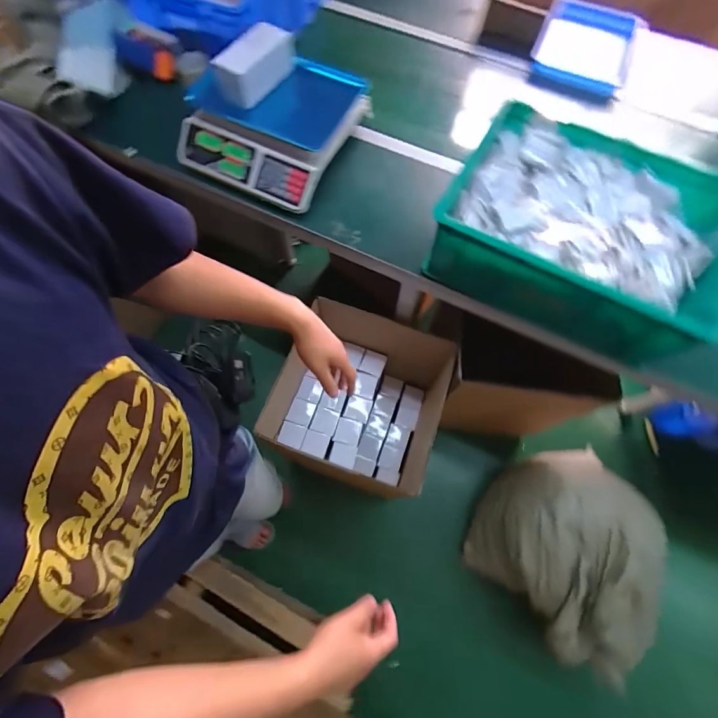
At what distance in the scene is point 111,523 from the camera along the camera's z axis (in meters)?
0.294

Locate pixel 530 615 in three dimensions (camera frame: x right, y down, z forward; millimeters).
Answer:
(513, 768, 1104)

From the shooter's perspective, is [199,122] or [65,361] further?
[199,122]

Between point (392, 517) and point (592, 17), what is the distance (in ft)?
5.686

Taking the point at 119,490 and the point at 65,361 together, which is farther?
the point at 119,490

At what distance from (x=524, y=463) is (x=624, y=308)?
0.845 m

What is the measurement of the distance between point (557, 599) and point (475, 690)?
352 millimetres

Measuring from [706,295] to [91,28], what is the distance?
5.146 feet

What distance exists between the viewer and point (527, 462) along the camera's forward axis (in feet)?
4.236

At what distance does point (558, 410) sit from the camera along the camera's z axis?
1.046 meters

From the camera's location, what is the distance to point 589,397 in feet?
3.170

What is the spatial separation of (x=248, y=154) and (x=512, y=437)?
3.934 ft

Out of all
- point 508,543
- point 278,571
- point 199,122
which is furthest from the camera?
point 278,571

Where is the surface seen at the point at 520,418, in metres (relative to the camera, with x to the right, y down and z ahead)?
(0.505, 0.185, 1.153)

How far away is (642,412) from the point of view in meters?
1.456

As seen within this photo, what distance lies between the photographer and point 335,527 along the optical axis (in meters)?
1.354

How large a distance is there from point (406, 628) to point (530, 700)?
1.204 m

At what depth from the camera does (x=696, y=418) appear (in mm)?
1370

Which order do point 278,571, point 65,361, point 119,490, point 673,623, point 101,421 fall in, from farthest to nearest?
point 673,623 > point 278,571 > point 119,490 > point 101,421 > point 65,361

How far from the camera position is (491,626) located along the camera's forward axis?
1.139 m

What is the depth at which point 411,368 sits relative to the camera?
1.215 meters

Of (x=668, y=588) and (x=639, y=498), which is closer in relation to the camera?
(x=639, y=498)

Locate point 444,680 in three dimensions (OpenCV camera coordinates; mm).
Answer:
(249, 939, 1078)
